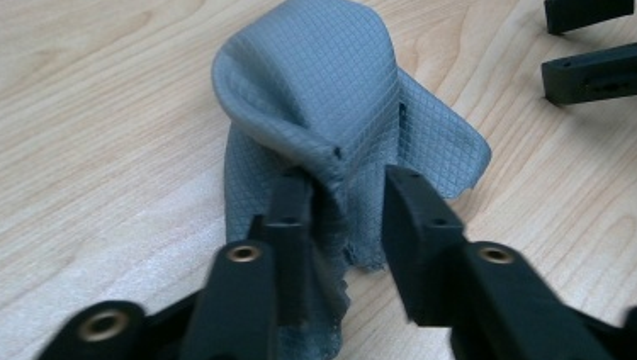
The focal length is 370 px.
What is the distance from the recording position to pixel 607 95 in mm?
170

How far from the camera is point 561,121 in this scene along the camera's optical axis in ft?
0.616

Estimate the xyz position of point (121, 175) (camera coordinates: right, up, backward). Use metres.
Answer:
(-0.075, 0.002, -0.138)

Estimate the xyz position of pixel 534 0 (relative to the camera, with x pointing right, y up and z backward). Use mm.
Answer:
(141, 117, -240)

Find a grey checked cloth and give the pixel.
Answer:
[325, 116]

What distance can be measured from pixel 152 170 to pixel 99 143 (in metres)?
0.025

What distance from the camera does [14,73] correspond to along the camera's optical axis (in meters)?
0.152

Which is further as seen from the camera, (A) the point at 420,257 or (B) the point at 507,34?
(B) the point at 507,34

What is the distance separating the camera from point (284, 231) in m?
0.072

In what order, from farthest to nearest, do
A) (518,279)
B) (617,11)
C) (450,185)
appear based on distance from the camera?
(617,11)
(450,185)
(518,279)

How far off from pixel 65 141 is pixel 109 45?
0.055 metres

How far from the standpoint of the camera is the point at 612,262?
0.497 ft

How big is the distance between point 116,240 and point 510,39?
22.7 cm

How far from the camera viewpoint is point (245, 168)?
118 millimetres

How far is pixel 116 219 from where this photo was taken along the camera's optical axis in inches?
5.09

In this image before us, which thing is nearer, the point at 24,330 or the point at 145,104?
the point at 24,330

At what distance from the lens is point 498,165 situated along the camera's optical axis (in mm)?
166

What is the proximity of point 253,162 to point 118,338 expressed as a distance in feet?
0.228
